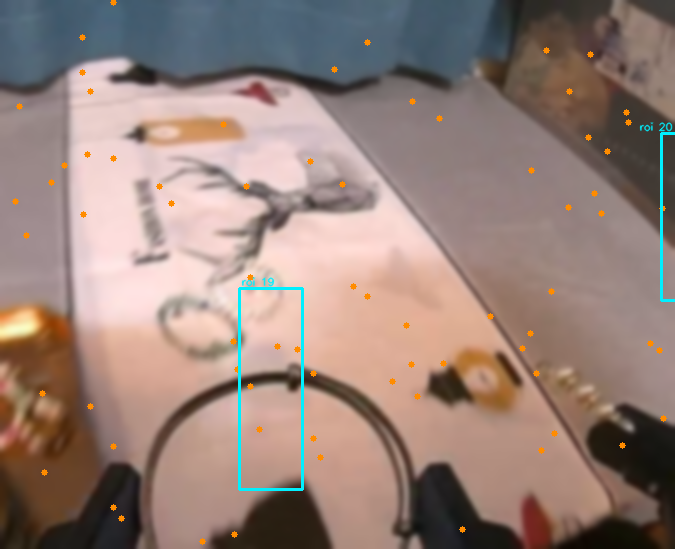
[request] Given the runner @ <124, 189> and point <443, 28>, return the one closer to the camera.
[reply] The runner @ <124, 189>
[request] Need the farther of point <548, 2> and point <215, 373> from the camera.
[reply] Point <548, 2>
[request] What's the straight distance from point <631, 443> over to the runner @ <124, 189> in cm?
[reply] 45.2 cm
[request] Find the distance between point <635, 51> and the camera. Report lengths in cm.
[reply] 60.1 cm
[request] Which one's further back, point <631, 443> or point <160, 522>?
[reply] Point <160, 522>
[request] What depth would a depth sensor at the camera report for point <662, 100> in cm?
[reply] 58.2 cm
